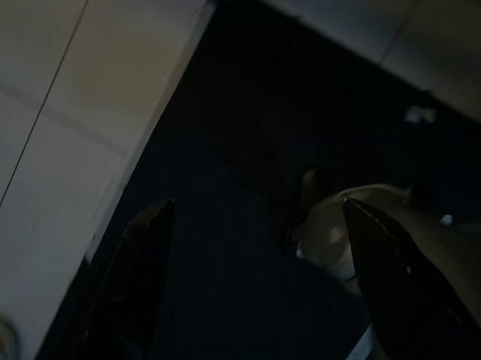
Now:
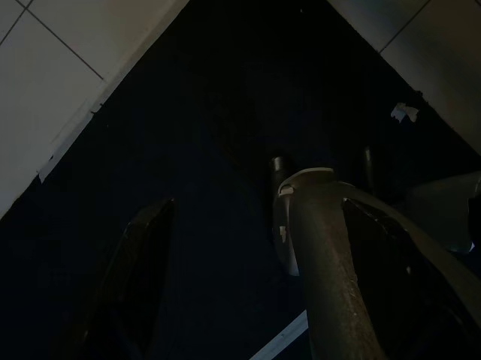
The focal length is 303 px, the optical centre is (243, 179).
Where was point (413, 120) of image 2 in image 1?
[431, 120]
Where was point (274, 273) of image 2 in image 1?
[330, 294]
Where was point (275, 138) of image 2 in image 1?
[301, 168]
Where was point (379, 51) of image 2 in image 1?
[378, 64]
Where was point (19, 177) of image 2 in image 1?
[68, 261]
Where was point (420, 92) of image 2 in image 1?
[430, 91]
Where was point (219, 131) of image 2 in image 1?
[246, 174]
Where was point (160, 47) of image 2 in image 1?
[173, 110]
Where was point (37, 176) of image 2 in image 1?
[84, 258]
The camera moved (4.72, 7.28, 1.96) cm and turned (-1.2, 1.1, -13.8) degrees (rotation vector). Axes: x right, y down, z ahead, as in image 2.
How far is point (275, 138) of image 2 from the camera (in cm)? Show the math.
Same point in image 1: (301, 168)
Lens distortion: small
Without the rotation = (301, 168) rotated by (1.2, -1.1, 13.8) degrees = (297, 175)
Shift in y = 175 − 138 = 37 px
Pixels from centre = 175 − 179 = -4 px
Depth = (focal length × move down − pixels from centre × move ahead) ÷ shift = (303 × 7.28 − (-4) × 1.96) ÷ 37 = (2205.84 − (-7.84)) ÷ 37 = 2213.68 ÷ 37 = 59.8 cm
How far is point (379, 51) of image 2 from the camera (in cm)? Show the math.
Same point in image 1: (378, 64)
Lens distortion: small
Without the rotation = (378, 64) rotated by (1.2, -1.1, 13.8) degrees = (396, 93)
Shift in y = 93 − 51 = 42 px
Pixels from centre = 93 − 179 = -86 px
Depth = (focal length × move down − pixels from centre × move ahead) ÷ shift = (303 × 7.28 − (-86) × 1.96) ÷ 42 = (2205.84 − (-168.56)) ÷ 42 = 2374.4 ÷ 42 = 56.5 cm
